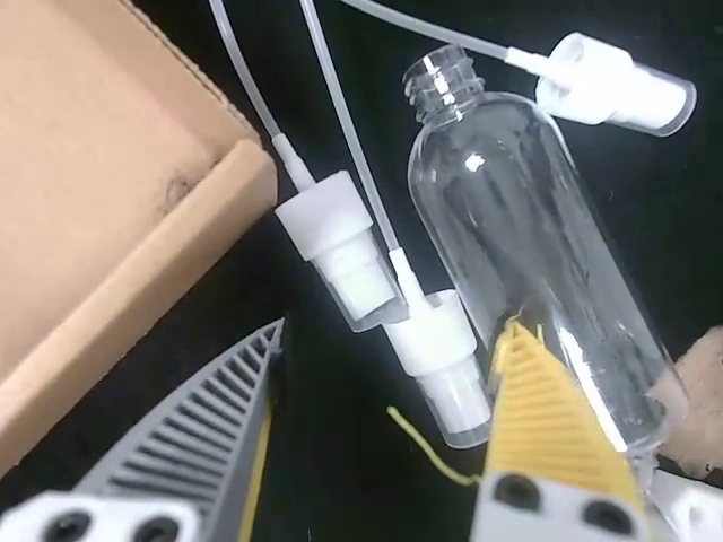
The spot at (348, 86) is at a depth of 17 centimeters.
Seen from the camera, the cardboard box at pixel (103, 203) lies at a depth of 16 centimeters.
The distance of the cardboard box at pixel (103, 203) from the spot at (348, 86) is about 9 centimeters.
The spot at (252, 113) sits 17 centimeters from the camera.
